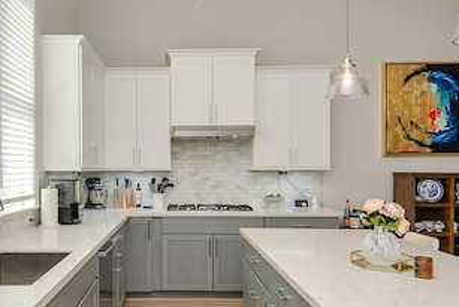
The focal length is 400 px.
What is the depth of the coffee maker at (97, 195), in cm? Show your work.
Edges: (95, 177), (95, 209)
Actual span ~ 35.0 cm
Span in the image = 209 - 177 = 32 px
Distance from the camera = focal length * actual span / span in the image = 400 * 35.0 / 32 = 437.5 cm
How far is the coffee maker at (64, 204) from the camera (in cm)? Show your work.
Edges: (65, 178), (65, 224)
Actual span ~ 38.3 cm
Span in the image = 224 - 178 = 46 px
Distance from the camera = focal length * actual span / span in the image = 400 * 38.3 / 46 = 333.0 cm
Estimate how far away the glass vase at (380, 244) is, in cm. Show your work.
Edges: (380, 226), (381, 267)
Actual span ~ 18.9 cm
Span in the image = sqrt((381 - 380)**2 + (267 - 226)**2) = 41 px
Distance from the camera = focal length * actual span / span in the image = 400 * 18.9 / 41 = 184.4 cm
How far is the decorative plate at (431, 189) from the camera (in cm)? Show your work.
Edges: (415, 190), (444, 190)
Actual span ~ 32.5 cm
Span in the image = 444 - 415 = 29 px
Distance from the camera = focal length * actual span / span in the image = 400 * 32.5 / 29 = 448.3 cm
